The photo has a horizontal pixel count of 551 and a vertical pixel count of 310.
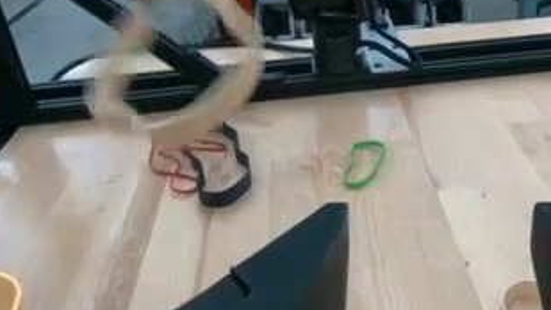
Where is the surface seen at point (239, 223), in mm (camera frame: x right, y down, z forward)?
(-26, 54, 476)

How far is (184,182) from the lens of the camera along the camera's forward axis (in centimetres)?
53.9

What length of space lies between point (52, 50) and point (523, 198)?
3.069 m

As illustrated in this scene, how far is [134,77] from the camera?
2.330 ft

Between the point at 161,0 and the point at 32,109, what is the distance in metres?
0.438

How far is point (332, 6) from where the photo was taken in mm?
618

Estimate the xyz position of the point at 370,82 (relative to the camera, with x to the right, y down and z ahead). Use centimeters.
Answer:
(10.8, -8.2, 64.6)

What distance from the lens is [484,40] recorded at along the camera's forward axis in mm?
694

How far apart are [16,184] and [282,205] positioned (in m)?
0.254

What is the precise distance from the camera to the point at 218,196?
1.621ft

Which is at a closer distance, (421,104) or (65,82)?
(421,104)

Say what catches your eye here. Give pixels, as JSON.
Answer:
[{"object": "tan rubber band", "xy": [175, 24]}]

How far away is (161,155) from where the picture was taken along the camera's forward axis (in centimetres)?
58.5

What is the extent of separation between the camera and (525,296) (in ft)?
1.180

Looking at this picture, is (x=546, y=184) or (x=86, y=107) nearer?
(x=546, y=184)

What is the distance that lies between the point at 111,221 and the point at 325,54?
0.289 m

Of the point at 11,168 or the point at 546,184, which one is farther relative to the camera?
the point at 11,168

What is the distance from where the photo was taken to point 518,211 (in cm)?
43.3
